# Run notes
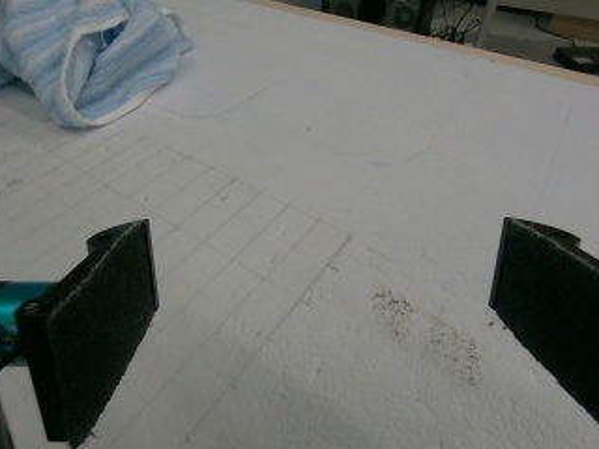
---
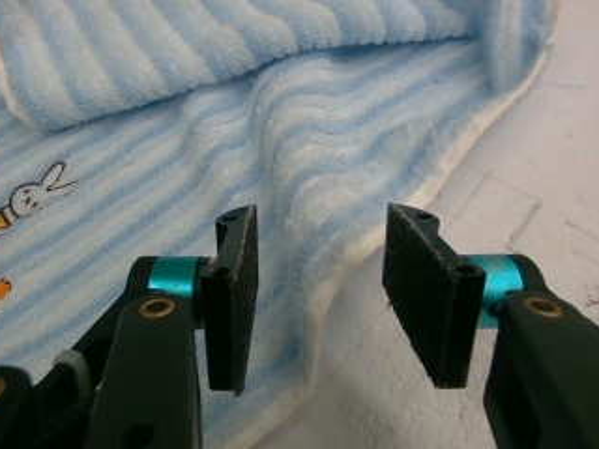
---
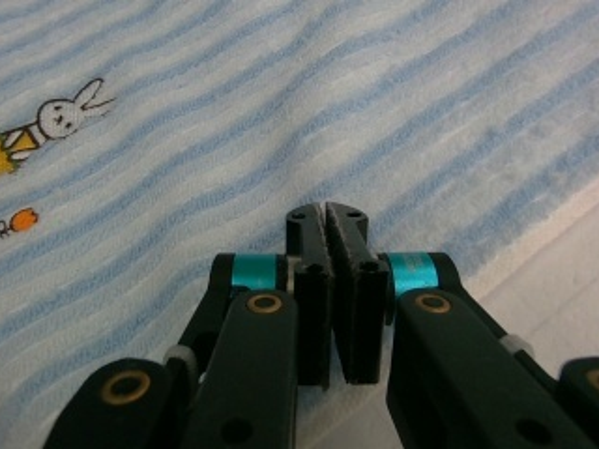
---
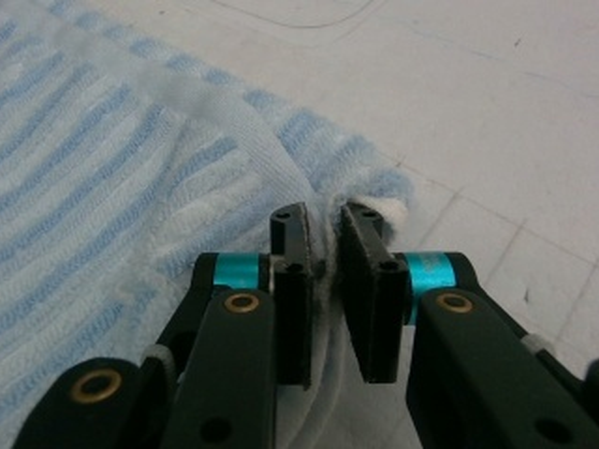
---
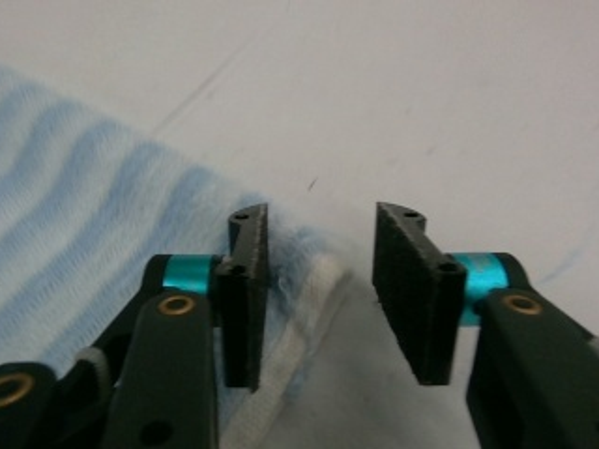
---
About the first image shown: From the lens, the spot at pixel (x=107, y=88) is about 11.9 inches away.
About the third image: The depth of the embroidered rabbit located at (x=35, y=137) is 5.5 inches.
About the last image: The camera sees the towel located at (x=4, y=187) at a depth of 5.1 inches.
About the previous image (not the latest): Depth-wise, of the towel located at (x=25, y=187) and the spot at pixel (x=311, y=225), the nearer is the spot at pixel (x=311, y=225).
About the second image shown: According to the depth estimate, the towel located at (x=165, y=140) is 7.0 inches from the camera.
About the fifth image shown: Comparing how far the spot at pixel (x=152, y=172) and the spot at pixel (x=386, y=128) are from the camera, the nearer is the spot at pixel (x=152, y=172).
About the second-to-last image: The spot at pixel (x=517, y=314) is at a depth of 4.1 inches.
